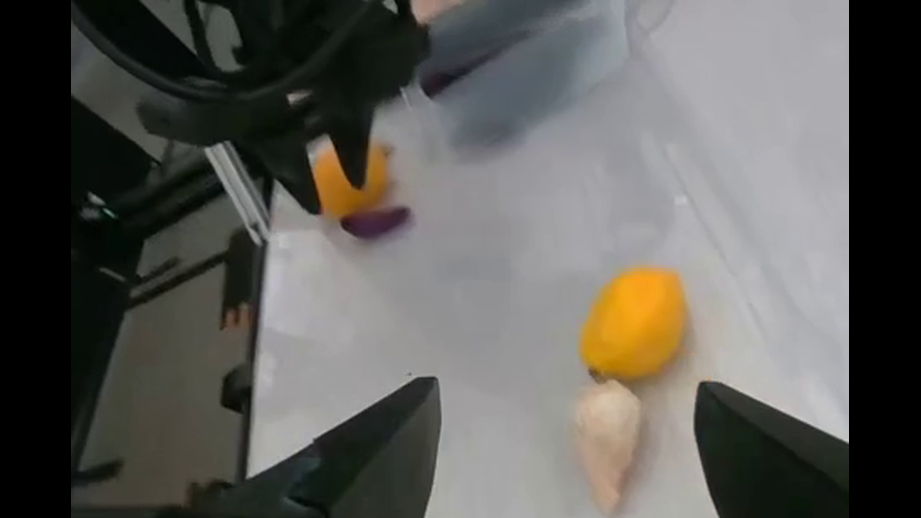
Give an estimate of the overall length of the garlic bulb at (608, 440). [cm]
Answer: 7 cm.
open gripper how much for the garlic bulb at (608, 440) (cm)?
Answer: 3 cm.
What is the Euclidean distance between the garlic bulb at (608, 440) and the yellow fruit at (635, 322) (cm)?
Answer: 6 cm.
